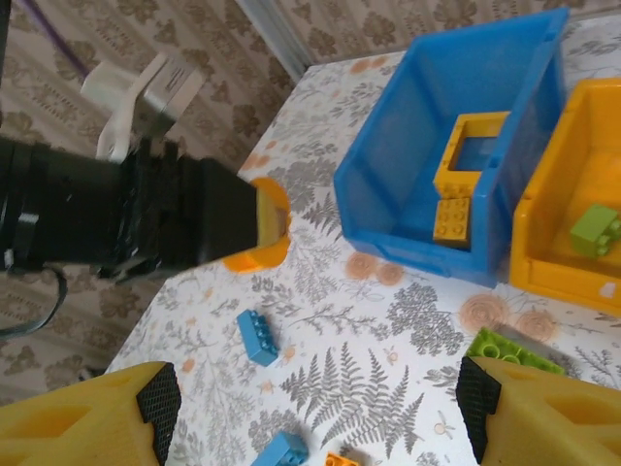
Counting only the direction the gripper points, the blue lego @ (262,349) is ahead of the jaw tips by 254 mm.
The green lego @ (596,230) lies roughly 297 mm from the fingertips.
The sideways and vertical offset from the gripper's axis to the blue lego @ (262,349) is 55 mm to the left and 222 mm down.
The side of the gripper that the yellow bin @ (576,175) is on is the right.
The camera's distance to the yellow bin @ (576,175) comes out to 341 mm.
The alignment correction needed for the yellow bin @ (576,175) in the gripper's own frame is 241 mm to the right and 25 mm down.
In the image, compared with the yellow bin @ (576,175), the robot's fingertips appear lower.
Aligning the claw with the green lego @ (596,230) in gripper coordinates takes 220 mm to the right and 50 mm down.
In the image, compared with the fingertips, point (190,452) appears lower.
